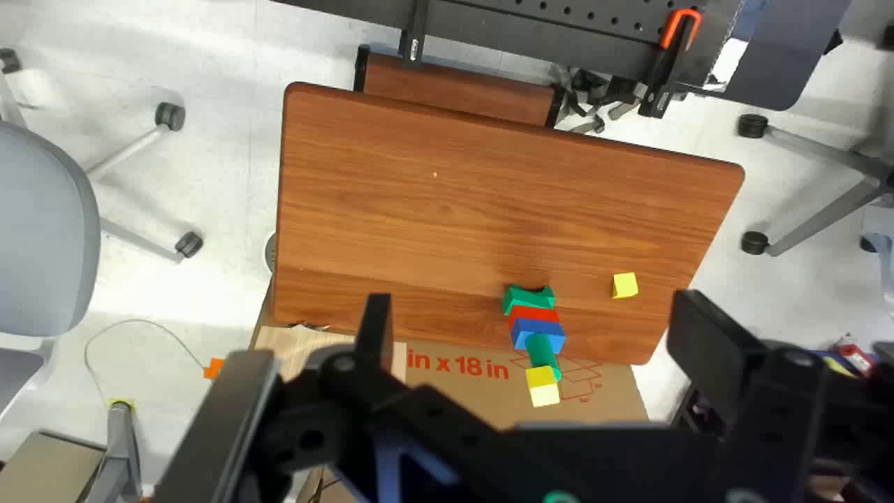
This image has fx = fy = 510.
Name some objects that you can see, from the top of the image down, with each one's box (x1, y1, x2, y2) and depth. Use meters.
- orange clamp: [659, 9, 703, 50], 0.516 m
- gray chair: [0, 49, 202, 419], 0.963 m
- gray chair: [738, 114, 894, 256], 1.428 m
- yellow cube: [613, 272, 638, 299], 0.738 m
- green block: [502, 285, 555, 316], 0.720 m
- red block: [508, 305, 559, 330], 0.674 m
- cardboard box: [251, 308, 647, 503], 0.772 m
- blue block: [511, 318, 565, 354], 0.641 m
- green block: [525, 333, 562, 382], 0.626 m
- yellow cube: [525, 365, 560, 407], 0.563 m

